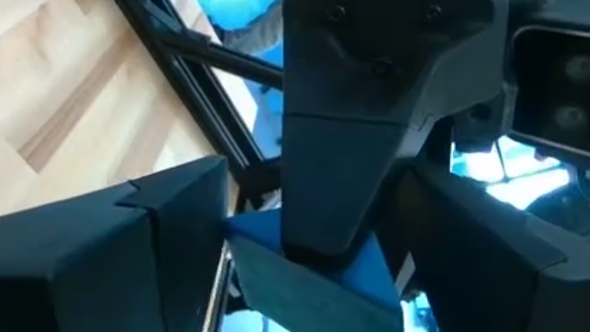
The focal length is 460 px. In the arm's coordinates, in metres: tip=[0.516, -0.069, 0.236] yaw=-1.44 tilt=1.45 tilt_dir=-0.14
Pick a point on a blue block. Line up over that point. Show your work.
Blue block: pixel (309, 286)
Spot straight below the gripper: (314, 178)
Gap right in the picture ≈ -0.001 m
Gap up in the picture ≈ -0.027 m
Picture right, in the arm's axes = (cos(yaw), sin(yaw)) = (cos(-1.44), sin(-1.44)) = (0.130, -0.991)
Picture up, in the arm's axes = (-sin(yaw), cos(yaw)) = (0.991, 0.130)
Move = gap right × picture right + gap up × picture up = -0.001 × (0.130, -0.991) + (-0.027) × (0.991, 0.130) = (-0.027, -0.003) m
Goal = tip + move = (0.516, -0.069) + (-0.027, -0.003) = (0.489, -0.072) m
Distance to move = √((-0.027)² + (-0.003)²) = 0.027 m
Lined up before the move (within 0.02 m)? 0.027 ≥ 0.02, so no
